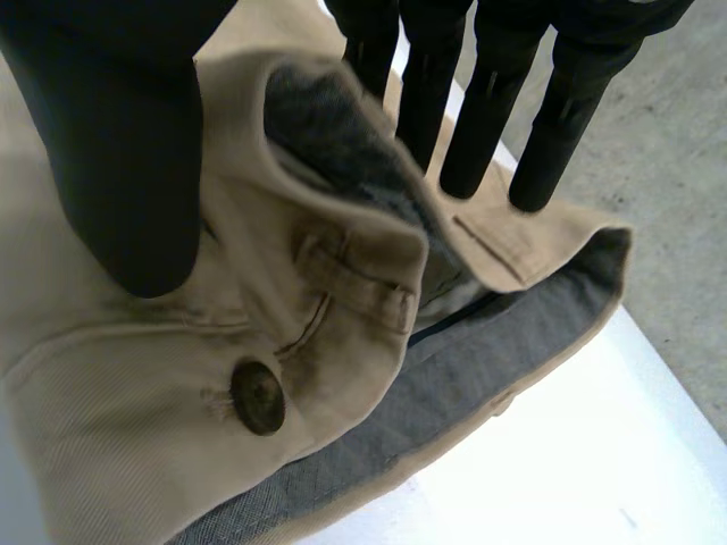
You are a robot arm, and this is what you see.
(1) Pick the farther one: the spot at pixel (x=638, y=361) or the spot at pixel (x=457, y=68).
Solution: The spot at pixel (x=457, y=68)
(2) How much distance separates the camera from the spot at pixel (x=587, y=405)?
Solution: 33.5cm
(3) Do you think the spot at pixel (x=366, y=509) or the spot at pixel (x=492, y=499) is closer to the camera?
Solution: The spot at pixel (x=366, y=509)
